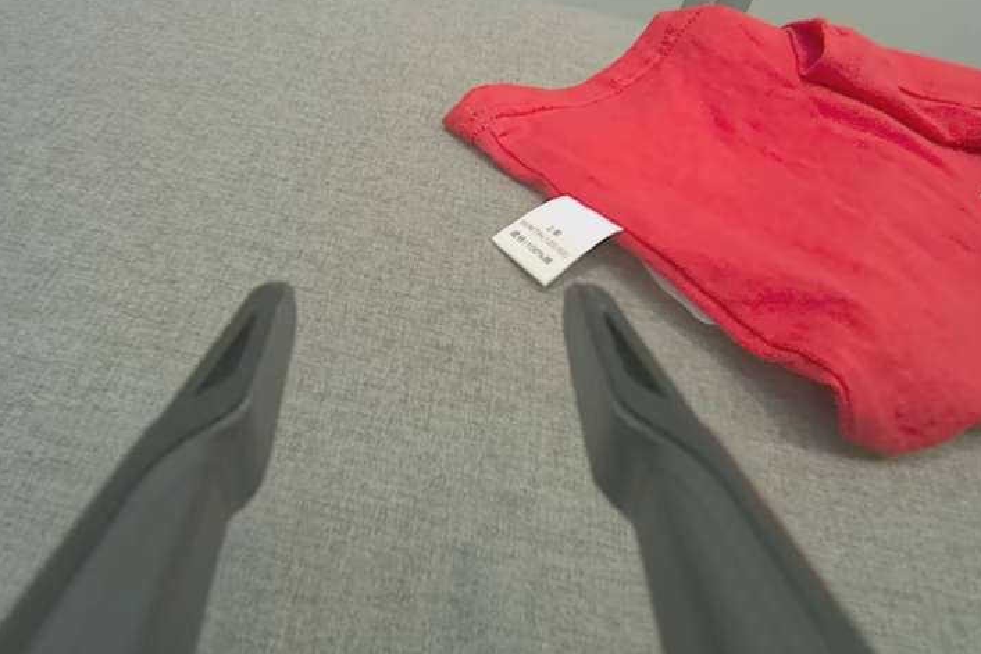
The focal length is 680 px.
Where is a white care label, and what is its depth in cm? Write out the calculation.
Position in the image: (548, 239)
Edges: (517, 263), (589, 209)
Size in pixels = √((589 − 517)² + (263 − 209)²) = 90 px
True size ≈ 2.9 cm
Depth = focal length × true size ÷ size in pixels = 680 × 2.9 ÷ 90 = 21.9 cm
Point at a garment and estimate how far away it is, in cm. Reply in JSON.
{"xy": [912, 215], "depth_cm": 21.4}
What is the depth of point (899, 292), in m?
0.185
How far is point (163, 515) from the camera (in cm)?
6.8
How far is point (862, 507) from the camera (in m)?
0.166
